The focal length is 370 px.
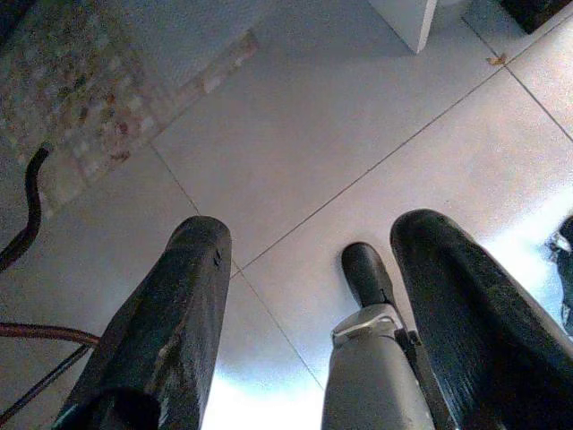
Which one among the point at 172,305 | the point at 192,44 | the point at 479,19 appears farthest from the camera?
the point at 192,44

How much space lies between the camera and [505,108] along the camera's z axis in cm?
58.0

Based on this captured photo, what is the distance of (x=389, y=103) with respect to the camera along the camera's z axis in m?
0.62

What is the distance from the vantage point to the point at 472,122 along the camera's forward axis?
592 mm

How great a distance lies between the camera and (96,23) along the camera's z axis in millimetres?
776

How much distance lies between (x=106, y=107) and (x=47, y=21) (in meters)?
0.26

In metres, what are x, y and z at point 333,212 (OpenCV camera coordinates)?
(0.081, -0.003, 0.645)

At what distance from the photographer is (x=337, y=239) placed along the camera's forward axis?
644 mm

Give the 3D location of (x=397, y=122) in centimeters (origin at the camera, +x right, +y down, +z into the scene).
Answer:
(18.6, -15.7, 61.8)

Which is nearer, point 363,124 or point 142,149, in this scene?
point 363,124

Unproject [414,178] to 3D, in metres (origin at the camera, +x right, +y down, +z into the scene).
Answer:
(0.215, -0.061, 0.613)

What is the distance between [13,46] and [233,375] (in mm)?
890

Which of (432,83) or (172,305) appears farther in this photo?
(432,83)

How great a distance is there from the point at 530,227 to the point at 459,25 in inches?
13.67

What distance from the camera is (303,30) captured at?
0.65 meters

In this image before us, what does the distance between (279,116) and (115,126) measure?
0.36 metres

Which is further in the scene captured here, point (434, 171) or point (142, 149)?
point (142, 149)

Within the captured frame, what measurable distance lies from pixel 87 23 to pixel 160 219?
0.46m

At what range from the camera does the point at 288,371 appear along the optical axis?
0.67 metres

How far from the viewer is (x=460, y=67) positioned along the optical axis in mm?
594

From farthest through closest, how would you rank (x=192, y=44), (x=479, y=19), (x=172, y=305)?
(x=192, y=44) > (x=479, y=19) > (x=172, y=305)

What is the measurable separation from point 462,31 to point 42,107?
876 millimetres

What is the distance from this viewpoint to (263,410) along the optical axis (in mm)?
691
